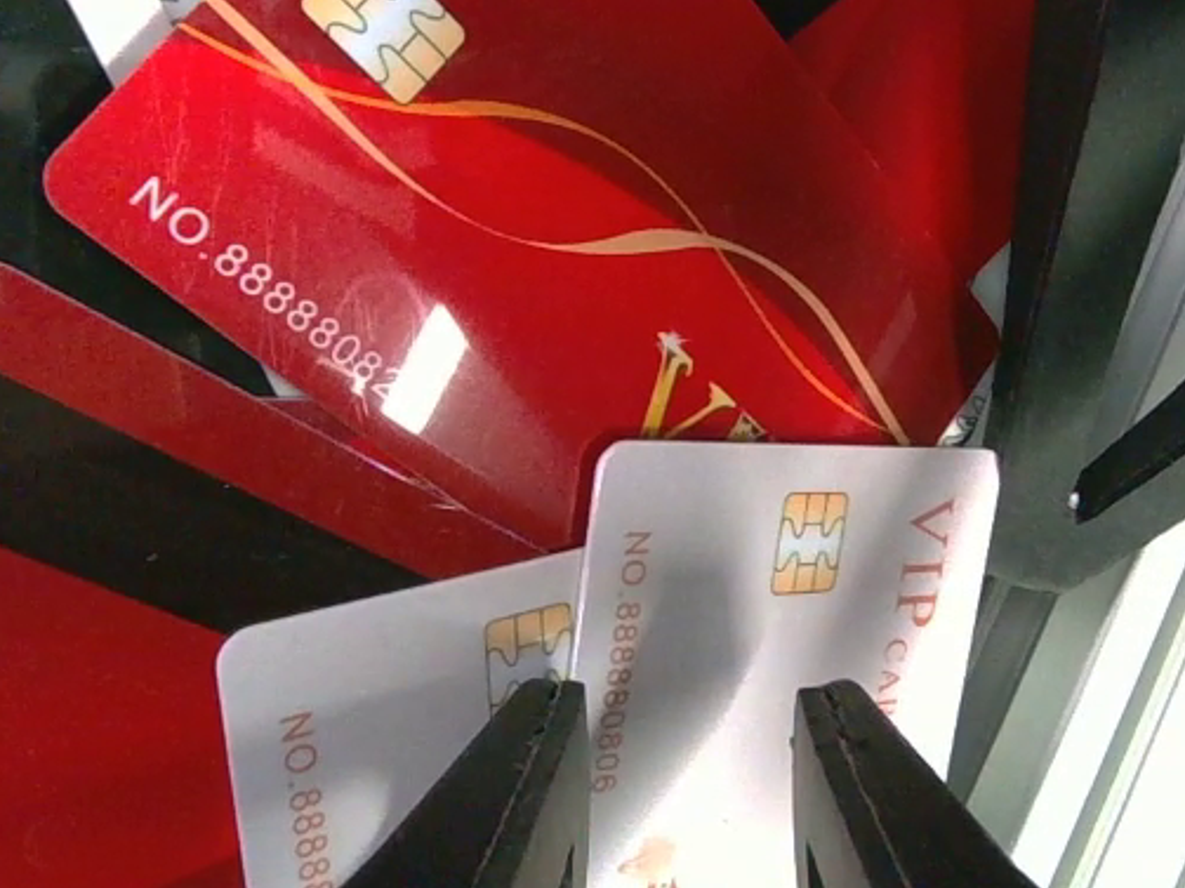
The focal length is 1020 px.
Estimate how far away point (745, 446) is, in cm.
10.3
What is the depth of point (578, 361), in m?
0.094
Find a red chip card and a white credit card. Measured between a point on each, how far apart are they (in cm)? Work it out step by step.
Red chip card: pixel (481, 168), depth ≈ 8.7 cm
White credit card: pixel (785, 559), depth ≈ 10.7 cm
Difference in the image plane ≈ 4.7 cm
Depth difference = 10.7 - 8.7 = 2.0 cm
Distance = √(difference in the image plane² + depth difference²) = √(4.7² + 2.0²) = 5.1 cm
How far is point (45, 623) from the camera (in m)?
0.076
